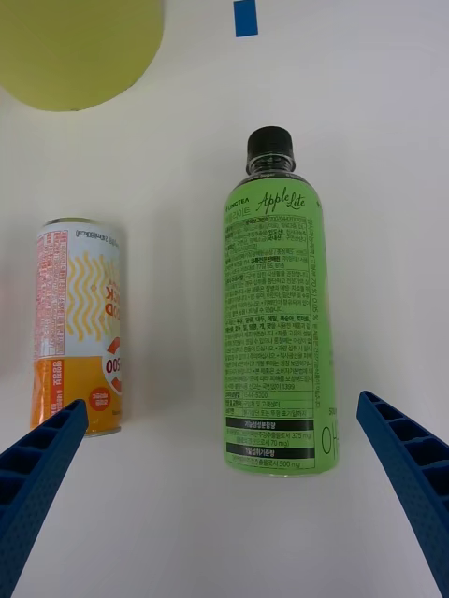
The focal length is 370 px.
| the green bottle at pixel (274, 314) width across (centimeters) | 6 |
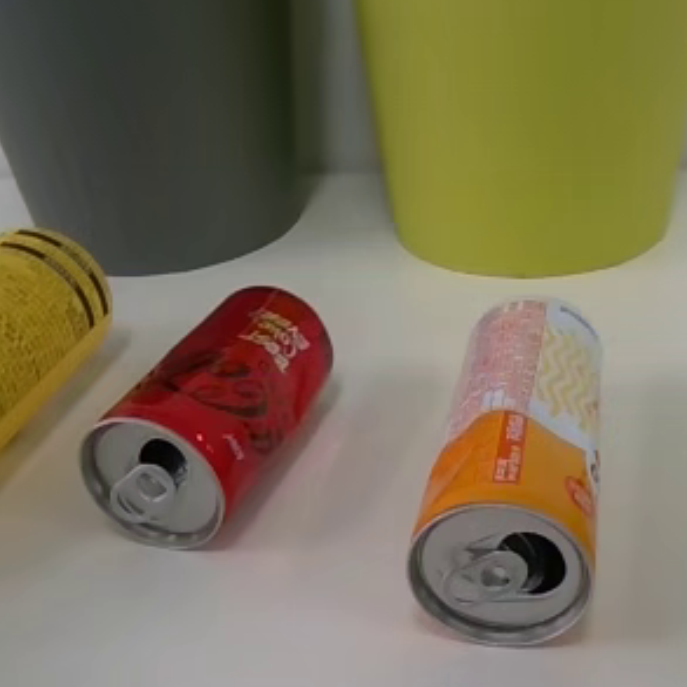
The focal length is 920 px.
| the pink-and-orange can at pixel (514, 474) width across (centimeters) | 5 |
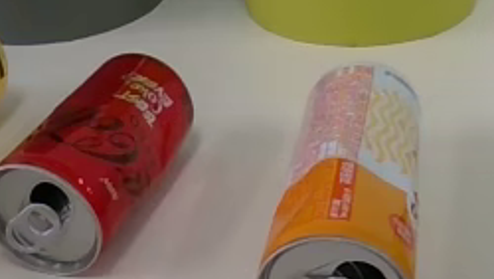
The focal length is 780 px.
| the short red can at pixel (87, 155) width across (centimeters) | 5 |
